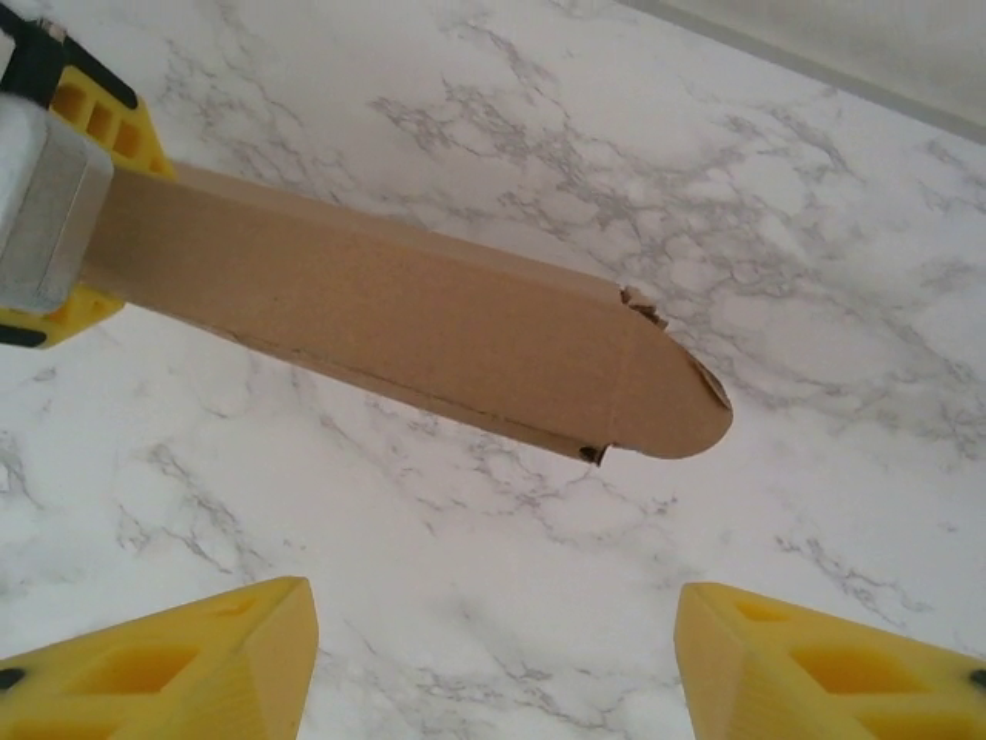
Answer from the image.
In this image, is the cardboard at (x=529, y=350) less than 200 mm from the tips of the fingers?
yes
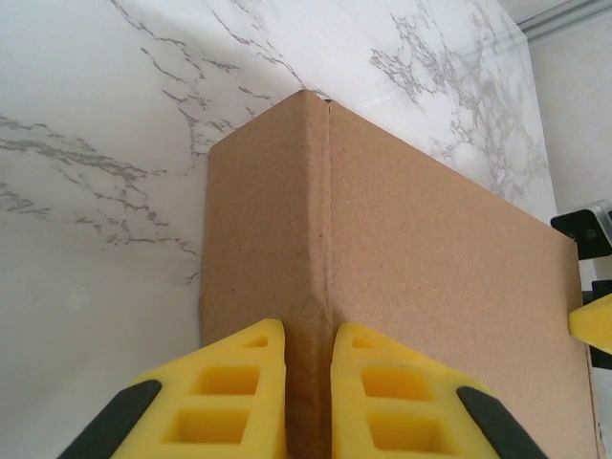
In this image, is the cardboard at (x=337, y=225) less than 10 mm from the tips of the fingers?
no
